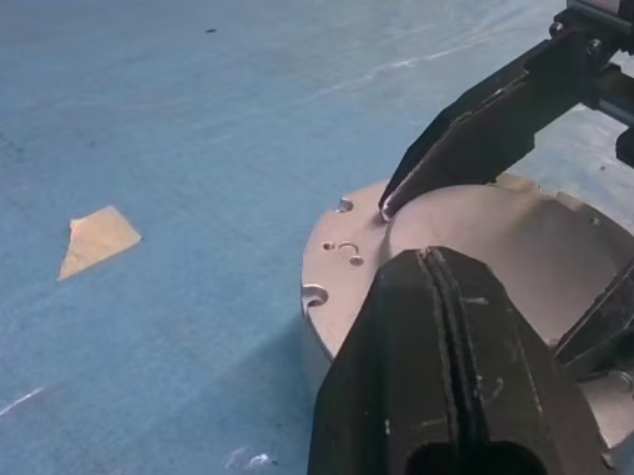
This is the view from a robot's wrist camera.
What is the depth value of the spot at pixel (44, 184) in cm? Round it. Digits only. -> 22
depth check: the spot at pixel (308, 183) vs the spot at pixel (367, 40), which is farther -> spot at pixel (367, 40)
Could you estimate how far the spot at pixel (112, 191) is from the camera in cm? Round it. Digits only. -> 22
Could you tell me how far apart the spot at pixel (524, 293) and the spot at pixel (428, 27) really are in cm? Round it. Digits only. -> 31
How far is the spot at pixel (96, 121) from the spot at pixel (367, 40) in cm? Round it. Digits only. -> 18
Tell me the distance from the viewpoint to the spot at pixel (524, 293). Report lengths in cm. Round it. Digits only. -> 12
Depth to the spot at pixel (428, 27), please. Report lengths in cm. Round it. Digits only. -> 38
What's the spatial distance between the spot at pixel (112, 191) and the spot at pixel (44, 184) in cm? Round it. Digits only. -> 3
